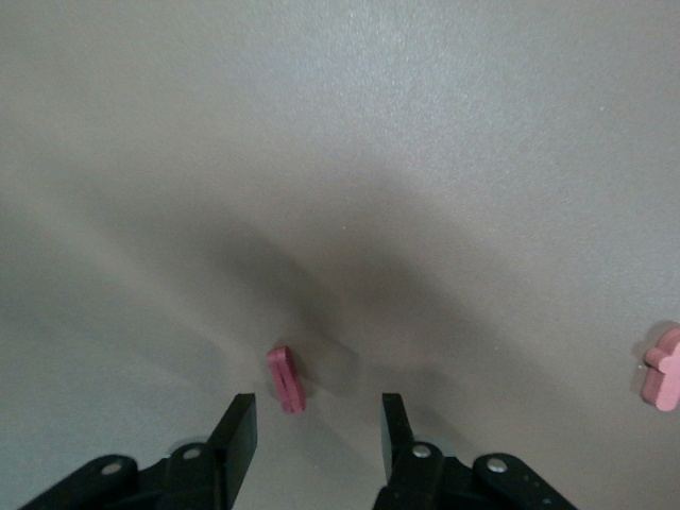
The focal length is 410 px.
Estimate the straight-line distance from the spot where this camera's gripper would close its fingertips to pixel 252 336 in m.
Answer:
0.041

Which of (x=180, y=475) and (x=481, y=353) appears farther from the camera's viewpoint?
(x=481, y=353)

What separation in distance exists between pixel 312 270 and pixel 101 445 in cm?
12.9

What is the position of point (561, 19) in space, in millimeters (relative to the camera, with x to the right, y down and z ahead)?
(73, -81, 137)

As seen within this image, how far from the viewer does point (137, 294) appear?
0.166 metres

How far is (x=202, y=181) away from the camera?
6.06 inches

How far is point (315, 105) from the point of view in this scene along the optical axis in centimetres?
14.6

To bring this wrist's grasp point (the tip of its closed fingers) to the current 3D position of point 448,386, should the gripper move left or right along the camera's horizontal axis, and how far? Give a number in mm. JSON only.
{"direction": "right", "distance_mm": 55}

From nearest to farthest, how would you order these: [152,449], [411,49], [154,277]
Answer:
[411,49]
[154,277]
[152,449]

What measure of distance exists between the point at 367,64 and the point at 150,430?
0.177 metres

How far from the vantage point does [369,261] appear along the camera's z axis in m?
0.160

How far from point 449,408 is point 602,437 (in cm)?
6.9

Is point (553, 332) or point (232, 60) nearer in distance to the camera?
point (232, 60)

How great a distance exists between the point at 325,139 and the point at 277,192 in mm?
26

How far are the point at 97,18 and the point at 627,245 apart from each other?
0.209 meters

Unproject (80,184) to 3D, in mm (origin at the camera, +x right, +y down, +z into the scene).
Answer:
(-100, -29, 155)

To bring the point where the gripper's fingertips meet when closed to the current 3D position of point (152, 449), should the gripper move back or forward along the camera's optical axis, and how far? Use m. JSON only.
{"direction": "forward", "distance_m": 0.021}

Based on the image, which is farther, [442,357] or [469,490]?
[442,357]

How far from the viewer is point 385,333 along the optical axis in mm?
168

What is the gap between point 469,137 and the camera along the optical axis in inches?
5.80

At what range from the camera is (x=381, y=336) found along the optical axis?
0.168m

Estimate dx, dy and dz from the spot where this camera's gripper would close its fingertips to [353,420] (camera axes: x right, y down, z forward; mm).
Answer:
(15, 7, 14)

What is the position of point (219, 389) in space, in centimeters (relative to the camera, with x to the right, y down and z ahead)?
(-5.3, 5.6, 17.6)

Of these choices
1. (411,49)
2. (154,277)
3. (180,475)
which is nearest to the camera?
(180,475)

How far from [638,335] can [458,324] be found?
2.87 inches

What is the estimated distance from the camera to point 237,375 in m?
0.174

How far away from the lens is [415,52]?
5.54 inches
